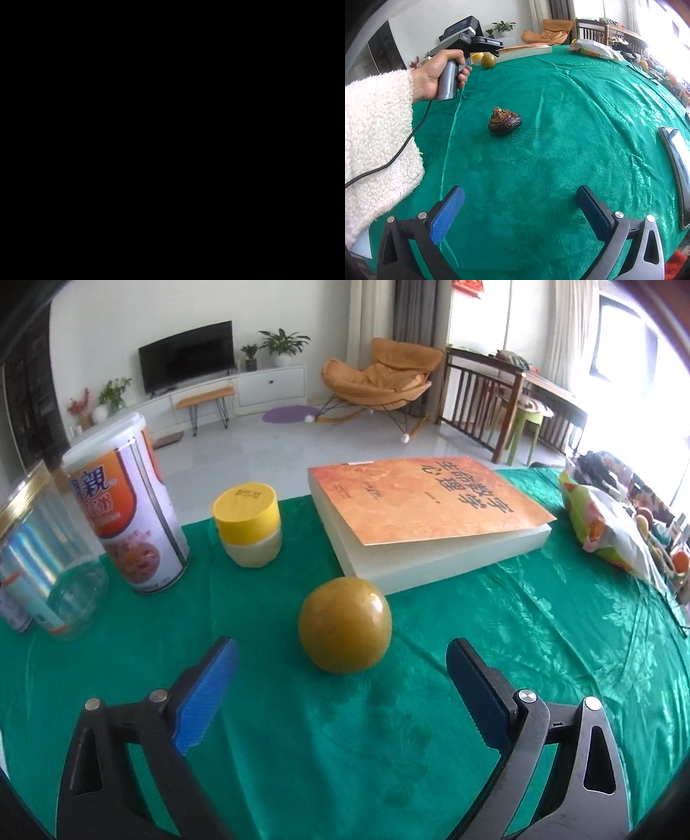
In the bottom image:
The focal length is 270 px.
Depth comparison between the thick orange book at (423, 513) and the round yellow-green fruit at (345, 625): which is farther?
the thick orange book
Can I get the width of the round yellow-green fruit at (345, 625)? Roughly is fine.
around 4 centimeters
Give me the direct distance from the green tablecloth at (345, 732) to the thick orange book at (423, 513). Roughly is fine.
around 14 centimeters
